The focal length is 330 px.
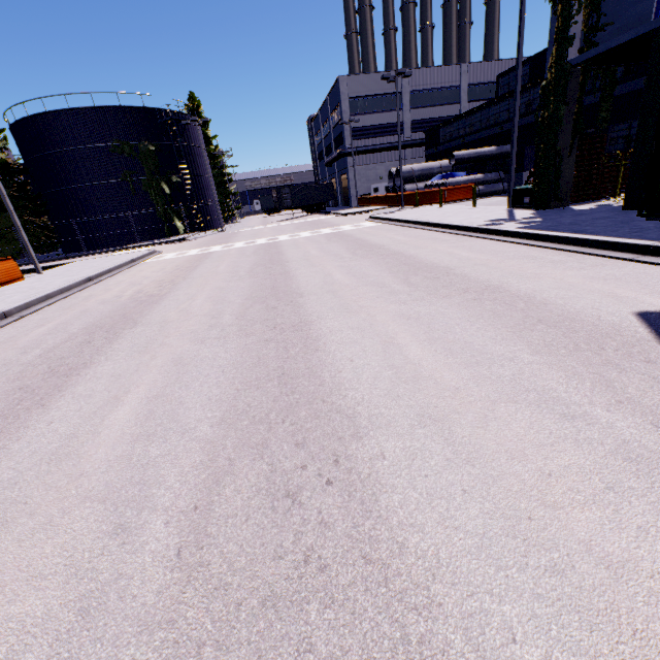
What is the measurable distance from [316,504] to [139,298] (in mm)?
9597

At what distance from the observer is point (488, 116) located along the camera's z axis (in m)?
30.2

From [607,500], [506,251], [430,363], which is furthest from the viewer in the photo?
[506,251]

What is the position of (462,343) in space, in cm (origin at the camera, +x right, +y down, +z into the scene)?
(178, 19, 443)

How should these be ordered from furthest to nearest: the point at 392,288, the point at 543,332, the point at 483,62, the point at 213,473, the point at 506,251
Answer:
the point at 483,62 → the point at 506,251 → the point at 392,288 → the point at 543,332 → the point at 213,473

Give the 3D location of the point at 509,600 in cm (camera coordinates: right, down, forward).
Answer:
(94, 141, 172)

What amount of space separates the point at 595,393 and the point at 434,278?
4.74 meters

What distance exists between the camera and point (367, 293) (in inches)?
283

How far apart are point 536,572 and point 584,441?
127 cm

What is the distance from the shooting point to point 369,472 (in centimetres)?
263

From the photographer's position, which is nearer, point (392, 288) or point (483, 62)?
point (392, 288)

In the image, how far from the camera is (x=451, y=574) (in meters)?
1.87

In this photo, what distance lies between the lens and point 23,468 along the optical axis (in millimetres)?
3258

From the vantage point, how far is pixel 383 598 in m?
1.81

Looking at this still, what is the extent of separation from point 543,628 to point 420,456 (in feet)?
4.01

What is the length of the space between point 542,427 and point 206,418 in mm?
3287

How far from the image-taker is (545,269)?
705 centimetres

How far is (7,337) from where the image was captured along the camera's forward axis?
7.82 metres

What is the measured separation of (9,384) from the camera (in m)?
5.25

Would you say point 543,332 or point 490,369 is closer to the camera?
point 490,369

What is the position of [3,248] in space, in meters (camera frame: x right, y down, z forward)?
(-31.65, -7.95, 32.00)

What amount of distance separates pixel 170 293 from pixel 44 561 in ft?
28.3
